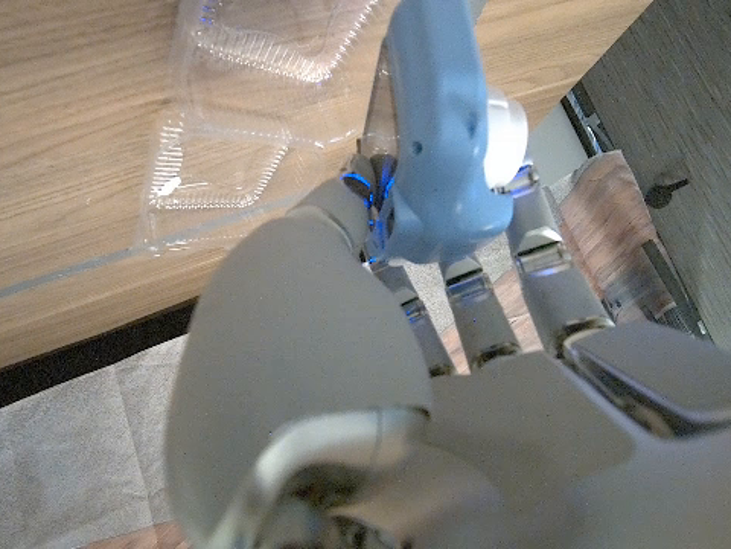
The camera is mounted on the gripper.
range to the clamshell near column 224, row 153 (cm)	28.3
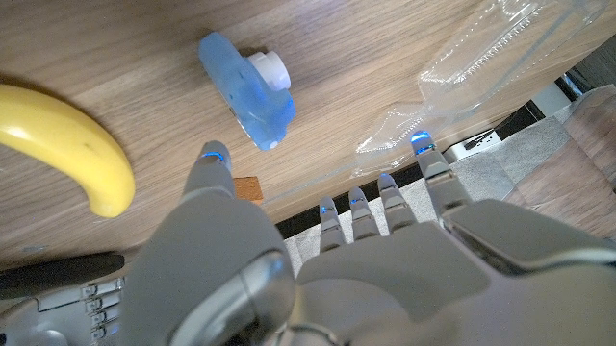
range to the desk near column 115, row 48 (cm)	13.0
